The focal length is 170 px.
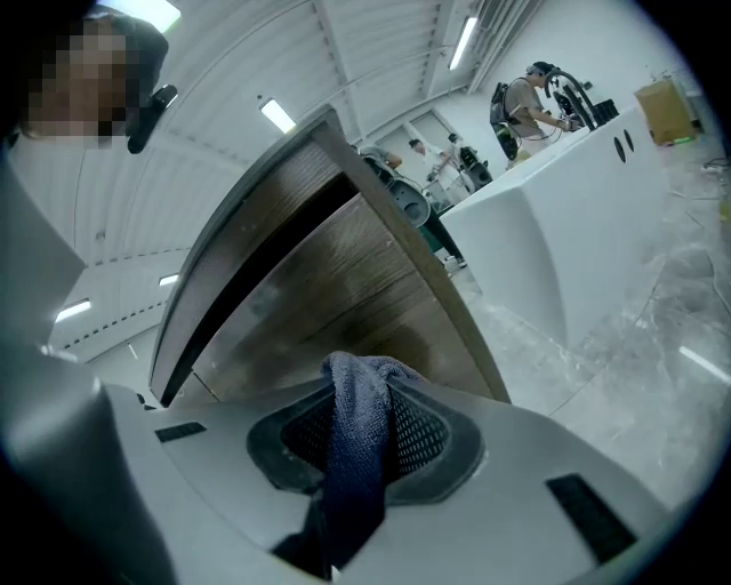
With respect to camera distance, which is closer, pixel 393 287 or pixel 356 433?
pixel 356 433

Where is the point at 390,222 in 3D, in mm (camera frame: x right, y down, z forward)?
(19, -56, 132)

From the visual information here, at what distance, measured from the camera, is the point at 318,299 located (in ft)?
0.503

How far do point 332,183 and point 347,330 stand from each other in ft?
0.427

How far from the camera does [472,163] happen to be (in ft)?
8.519

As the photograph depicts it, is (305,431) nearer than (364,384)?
Yes

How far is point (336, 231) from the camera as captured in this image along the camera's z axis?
0.138 meters

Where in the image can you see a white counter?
[548,229]

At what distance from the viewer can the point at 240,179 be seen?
0.125 meters

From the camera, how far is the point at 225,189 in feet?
6.755

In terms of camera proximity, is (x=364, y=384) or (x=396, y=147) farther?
(x=396, y=147)

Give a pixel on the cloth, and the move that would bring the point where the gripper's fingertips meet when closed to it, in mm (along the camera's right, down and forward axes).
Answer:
(358,400), offset (3, 8, -18)

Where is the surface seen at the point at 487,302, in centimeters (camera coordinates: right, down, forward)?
(72.5, 5.9, 91.1)

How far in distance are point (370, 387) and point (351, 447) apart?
0.118 ft

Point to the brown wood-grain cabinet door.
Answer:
[342,286]

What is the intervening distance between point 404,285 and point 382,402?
0.301 ft

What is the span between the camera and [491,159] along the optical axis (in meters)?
2.629

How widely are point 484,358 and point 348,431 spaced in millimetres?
154

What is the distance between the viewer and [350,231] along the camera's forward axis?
138 mm

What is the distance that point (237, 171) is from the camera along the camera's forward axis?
5.874 feet
